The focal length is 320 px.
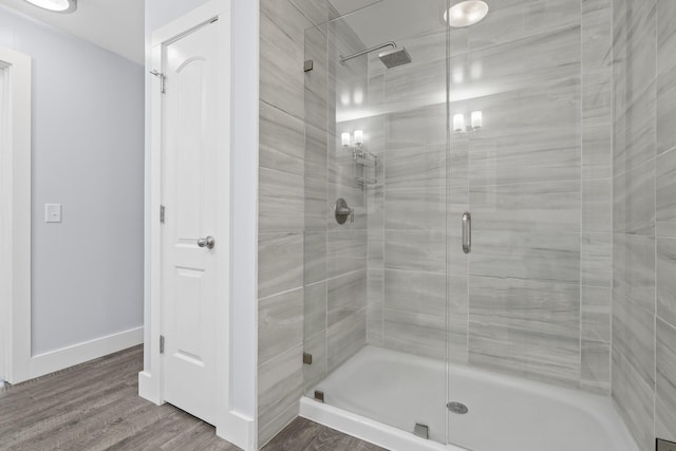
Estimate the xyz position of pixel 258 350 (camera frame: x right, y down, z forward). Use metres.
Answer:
(-0.37, 0.58, 1.50)

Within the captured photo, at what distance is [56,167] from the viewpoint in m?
2.31

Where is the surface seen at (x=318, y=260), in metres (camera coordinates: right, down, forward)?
(-0.11, 0.20, 1.83)

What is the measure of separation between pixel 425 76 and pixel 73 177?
101 inches

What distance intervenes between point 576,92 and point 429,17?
756 mm

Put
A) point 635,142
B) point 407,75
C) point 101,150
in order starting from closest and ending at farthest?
point 635,142 < point 407,75 < point 101,150

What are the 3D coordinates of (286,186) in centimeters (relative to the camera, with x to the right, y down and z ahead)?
(-26, -20, 167)

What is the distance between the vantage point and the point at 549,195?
149 cm

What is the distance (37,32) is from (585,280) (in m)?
3.66

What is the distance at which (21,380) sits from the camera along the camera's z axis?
211 centimetres

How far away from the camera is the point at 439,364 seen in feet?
5.15

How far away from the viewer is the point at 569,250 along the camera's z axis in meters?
1.50

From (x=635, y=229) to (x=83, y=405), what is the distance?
2.89m

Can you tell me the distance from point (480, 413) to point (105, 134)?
3.19 meters

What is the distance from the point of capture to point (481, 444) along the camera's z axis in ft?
4.57

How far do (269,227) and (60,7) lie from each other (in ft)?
6.73

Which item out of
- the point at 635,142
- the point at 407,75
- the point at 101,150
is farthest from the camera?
the point at 101,150

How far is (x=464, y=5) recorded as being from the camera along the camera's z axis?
1.50 m

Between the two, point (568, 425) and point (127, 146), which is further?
point (127, 146)

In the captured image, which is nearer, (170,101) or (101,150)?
(170,101)

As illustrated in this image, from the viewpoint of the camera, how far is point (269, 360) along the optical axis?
1570mm

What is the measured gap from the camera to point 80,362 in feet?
7.92
